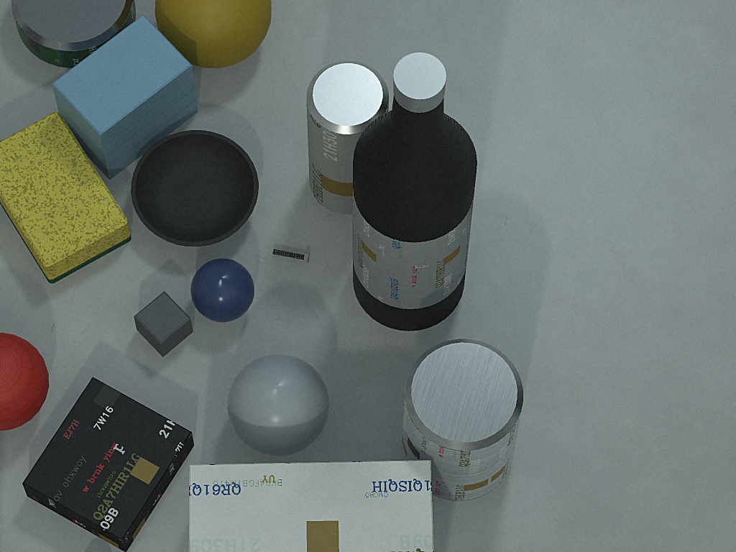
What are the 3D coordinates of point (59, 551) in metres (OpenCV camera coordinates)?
(-0.200, 0.179, 1.636)

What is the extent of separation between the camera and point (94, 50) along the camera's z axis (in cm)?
175.0

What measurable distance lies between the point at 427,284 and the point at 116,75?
0.845 ft

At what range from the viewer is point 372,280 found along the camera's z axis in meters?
1.640

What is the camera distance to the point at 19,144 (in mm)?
1714

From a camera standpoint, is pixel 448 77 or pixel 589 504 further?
pixel 448 77

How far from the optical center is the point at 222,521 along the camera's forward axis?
1.559 metres

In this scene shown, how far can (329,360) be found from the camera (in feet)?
5.541

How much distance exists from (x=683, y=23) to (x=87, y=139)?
0.430m

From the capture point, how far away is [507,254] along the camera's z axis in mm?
1719

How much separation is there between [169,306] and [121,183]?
0.368 ft

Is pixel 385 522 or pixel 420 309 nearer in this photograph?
pixel 385 522

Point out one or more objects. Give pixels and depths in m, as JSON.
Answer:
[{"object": "cube", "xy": [163, 323], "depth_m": 1.669}, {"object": "bowl", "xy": [195, 187], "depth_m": 1.733}]

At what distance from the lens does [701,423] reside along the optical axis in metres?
1.673

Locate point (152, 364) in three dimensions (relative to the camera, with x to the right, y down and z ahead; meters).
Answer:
(-0.145, 0.059, 1.687)

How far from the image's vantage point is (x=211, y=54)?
1725 mm

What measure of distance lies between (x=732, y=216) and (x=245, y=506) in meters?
0.410

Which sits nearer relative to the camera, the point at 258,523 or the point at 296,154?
the point at 258,523
